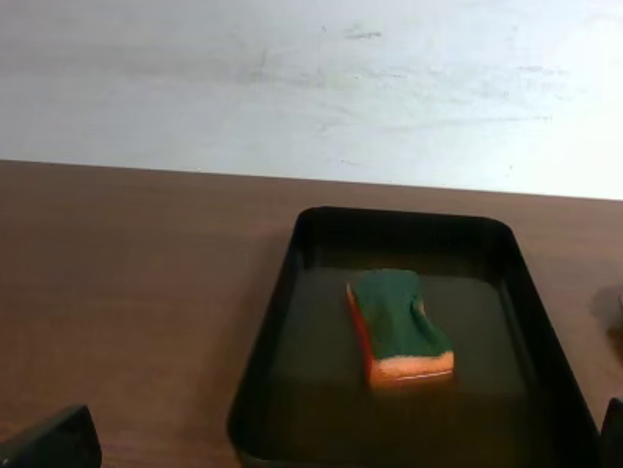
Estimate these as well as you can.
**i need the depth for the spot at pixel [448, 30]**
That's 53 cm.

**I'm wondering how far the spot at pixel [388, 193] is from the spot at pixel [393, 335].**
Close to 28 cm.

**Depth-wise, the spot at pixel [317, 193] or the spot at pixel [134, 329]: which comes first?**
the spot at pixel [134, 329]

**By what amount is the spot at pixel [388, 193] deeper than the spot at pixel [393, 335]?**
Approximately 26 cm.

**Next, the distance between the spot at pixel [317, 193] and the spot at pixel [120, 49].**
It comes to 27 cm.

